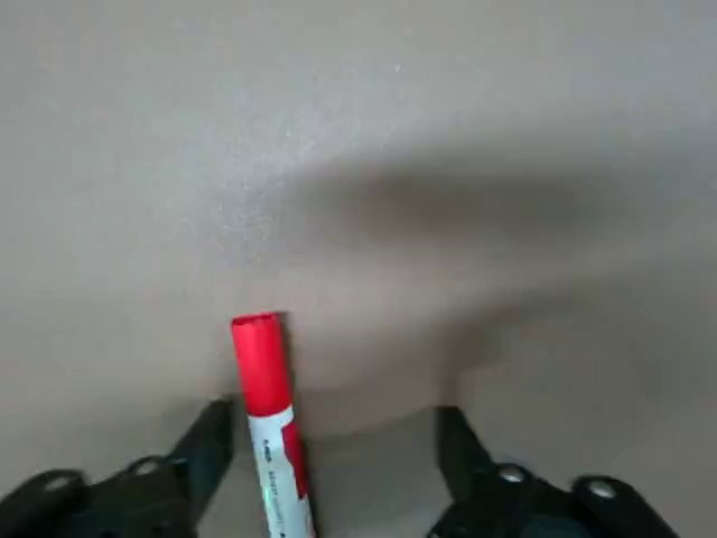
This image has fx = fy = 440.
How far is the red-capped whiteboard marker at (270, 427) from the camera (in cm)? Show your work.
Actual size ≈ 1.4 cm
Edge pixels: (250, 431), (295, 423)
Size in the image = √((295 - 250)² + (431 - 423)²) = 46 px
Depth = focal length · actual size / size in the image = 440 · 1.4 / 46 = 13.4 cm
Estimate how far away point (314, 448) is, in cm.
14.7
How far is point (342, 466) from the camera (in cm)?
14.7
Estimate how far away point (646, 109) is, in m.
0.119
